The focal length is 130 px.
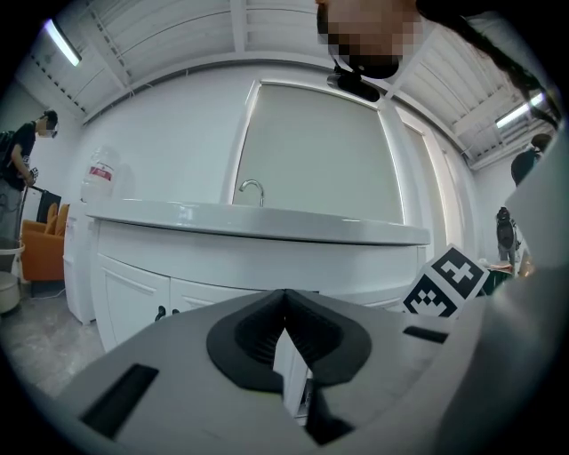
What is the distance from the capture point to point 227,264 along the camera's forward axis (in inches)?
8.75

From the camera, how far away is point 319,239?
229mm

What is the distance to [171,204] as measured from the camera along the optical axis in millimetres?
200

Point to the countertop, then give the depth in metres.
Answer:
(266,222), 0.218 metres

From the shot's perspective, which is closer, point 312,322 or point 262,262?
point 312,322

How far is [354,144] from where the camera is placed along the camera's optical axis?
1088 millimetres

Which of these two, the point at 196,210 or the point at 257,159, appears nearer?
the point at 196,210

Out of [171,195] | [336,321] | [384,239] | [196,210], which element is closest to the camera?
[336,321]

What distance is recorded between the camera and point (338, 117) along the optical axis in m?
1.129

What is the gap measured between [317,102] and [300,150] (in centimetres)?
78.7

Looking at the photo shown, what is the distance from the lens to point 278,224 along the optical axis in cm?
22.1

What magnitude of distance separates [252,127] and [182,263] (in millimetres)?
1229

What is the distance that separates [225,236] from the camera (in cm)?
22.8

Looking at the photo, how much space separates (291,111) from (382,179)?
109.5 cm

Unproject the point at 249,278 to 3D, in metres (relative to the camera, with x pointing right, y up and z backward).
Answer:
(-0.060, -0.093, -0.223)

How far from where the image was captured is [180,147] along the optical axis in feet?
2.412

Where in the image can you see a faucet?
(261, 189)

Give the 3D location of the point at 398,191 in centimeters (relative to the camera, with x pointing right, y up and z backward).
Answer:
(113.9, 34.0, -106.9)

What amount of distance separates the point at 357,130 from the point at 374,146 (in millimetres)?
244
